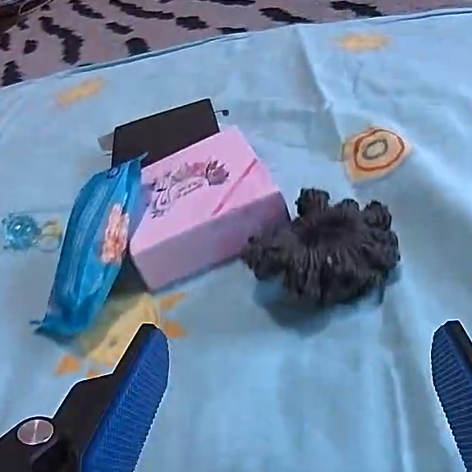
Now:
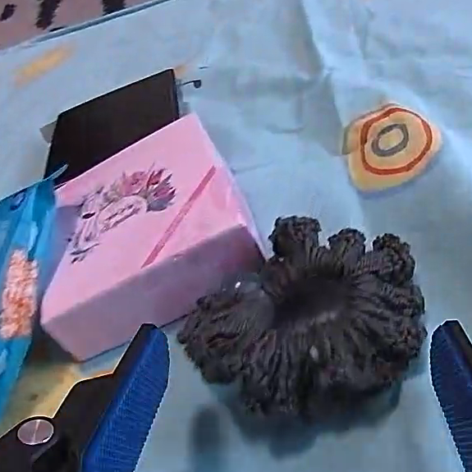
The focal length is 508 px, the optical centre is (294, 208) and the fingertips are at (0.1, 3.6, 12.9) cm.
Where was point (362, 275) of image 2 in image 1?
[358, 221]
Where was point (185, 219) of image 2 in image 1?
[239, 188]
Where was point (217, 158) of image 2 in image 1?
[255, 155]
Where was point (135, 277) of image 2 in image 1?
[205, 222]
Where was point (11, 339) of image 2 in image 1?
[109, 264]
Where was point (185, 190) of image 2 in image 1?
[236, 172]
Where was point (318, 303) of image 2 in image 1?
[330, 236]
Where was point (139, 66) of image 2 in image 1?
[171, 98]
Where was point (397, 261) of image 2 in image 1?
[380, 215]
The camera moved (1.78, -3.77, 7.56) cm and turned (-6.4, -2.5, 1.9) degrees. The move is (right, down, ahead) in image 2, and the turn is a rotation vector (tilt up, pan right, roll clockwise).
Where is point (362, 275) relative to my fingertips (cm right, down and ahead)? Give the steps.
In image 1: (358, 221)
Lens distortion: small
Corrected for the turn = (358, 221) rotated by (6.4, 2.5, -1.9) degrees = (380, 162)
Parallax in y = 162 - 275 = -113 px
Pixels from centre = 162 - 208 = -46 px
Depth = (focal length * move down - pixels from centre * move ahead) / parallax = (508 * (-3.77) - (-46) * 7.56) / (-113) = (-1915.16 - (-347.76)) / (-113) = -1567.4 / (-113) = 13.9 cm
Right of the camera = (x - centre x) * depth / focal length = (362 - 294) * 13.9 / 508 = 1.9 cm
Down from the camera = (y - centre y) * depth / focal length = (275 - 208) * 13.9 / 508 = 1.8 cm
From the fingertips = (right, down, depth) - fingertips = (1.9, 1.8, 13.9) - (0.1, 3.6, 12.9) = (1.8, -1.8, 1.0) cm
Is that point where the fingertips would close? maybe
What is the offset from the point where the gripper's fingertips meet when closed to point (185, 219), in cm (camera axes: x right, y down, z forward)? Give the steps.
In image 1: (239, 188)
Lens distortion: small
Corrected for the turn = (239, 188) rotated by (6.4, 2.5, -1.9) degrees = (259, 132)
Parallax in y = 132 - 219 = -87 px
Pixels from centre = 132 - 208 = -76 px
Depth = (focal length * move down - pixels from centre * move ahead) / parallax = (508 * (-3.77) - (-76) * 7.56) / (-87) = (-1915.16 - (-574.56)) / (-87) = -1340.6 / (-87) = 15.4 cm
Right of the camera = (x - centre x) * depth / focal length = (185 - 294) * 15.4 / 508 = -3.3 cm
Down from the camera = (y - centre y) * depth / focal length = (219 - 208) * 15.4 / 508 = 0.3 cm
From the fingertips = (right, down, depth) - fingertips = (-3.3, 0.3, 15.4) - (0.1, 3.6, 12.9) = (-3.4, -3.3, 2.5) cm
Is that point where the fingertips would close? no
